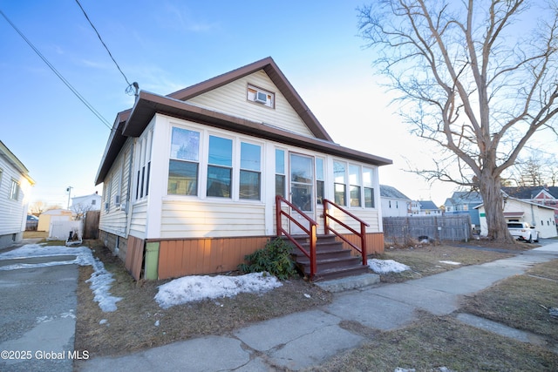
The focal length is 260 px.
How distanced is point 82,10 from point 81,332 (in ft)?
22.2

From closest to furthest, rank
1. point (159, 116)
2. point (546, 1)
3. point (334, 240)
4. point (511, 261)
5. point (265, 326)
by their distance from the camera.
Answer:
point (265, 326) < point (159, 116) < point (334, 240) < point (511, 261) < point (546, 1)

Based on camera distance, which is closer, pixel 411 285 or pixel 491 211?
pixel 411 285

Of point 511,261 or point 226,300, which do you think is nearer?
point 226,300

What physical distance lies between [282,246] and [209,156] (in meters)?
2.45

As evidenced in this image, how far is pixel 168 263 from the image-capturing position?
4645 mm

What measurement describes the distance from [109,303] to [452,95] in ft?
65.4

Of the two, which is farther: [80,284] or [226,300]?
[80,284]

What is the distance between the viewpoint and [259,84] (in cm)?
764

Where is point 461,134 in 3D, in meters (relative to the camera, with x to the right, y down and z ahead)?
(12.17, -3.43, 17.31)

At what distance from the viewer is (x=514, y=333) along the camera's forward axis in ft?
10.6

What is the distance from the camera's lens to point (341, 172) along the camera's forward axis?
8.30m

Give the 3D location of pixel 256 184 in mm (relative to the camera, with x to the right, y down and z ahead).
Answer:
(-532, -42, 6211)

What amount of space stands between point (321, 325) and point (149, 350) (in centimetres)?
200

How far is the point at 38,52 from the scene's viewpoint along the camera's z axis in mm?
7129

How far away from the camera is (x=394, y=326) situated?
3.37 meters

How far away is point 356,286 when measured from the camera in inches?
206

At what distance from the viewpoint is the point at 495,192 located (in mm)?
15938

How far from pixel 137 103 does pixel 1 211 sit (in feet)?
35.2

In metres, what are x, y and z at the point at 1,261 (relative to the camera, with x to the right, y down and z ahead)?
(-7.91, 2.16, 7.40)

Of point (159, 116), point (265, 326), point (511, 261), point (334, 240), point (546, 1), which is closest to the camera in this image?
point (265, 326)

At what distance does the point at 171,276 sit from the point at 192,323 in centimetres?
170

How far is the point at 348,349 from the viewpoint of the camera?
271cm
